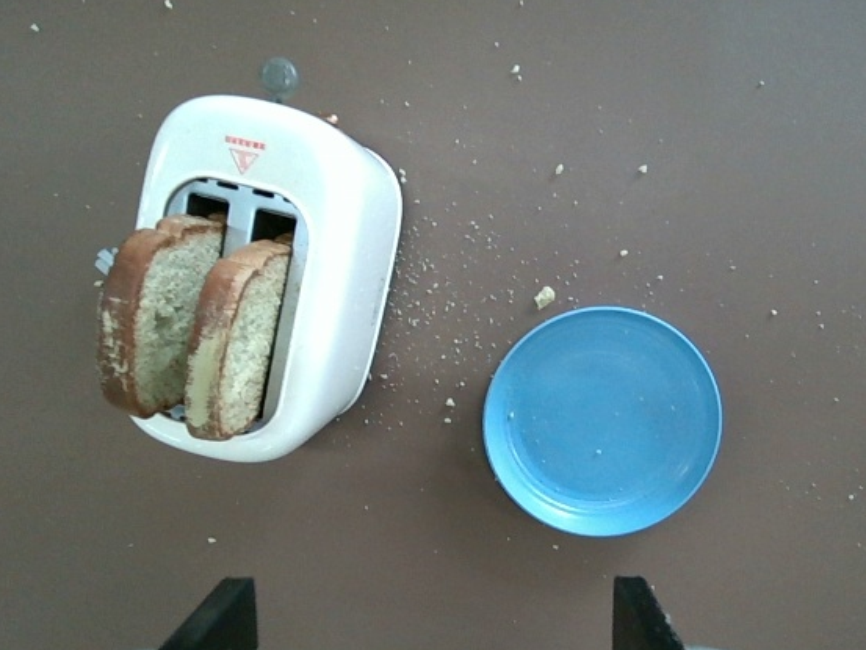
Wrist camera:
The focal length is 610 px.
Do I correct left or right to get aligned with the blue plate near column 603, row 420? Answer: Right.
Which way should you move, and how far in each direction, so you point directly at the white two-slot toaster in cm? Answer: Left: 10.9 centimeters, then up: 15.8 centimeters.
What tool-frame translation puts the tip on the slice near column 154, row 279 in cm? Answer: Left: 15.0 centimeters, then up: 9.0 centimeters, then forward: 14.5 centimeters.
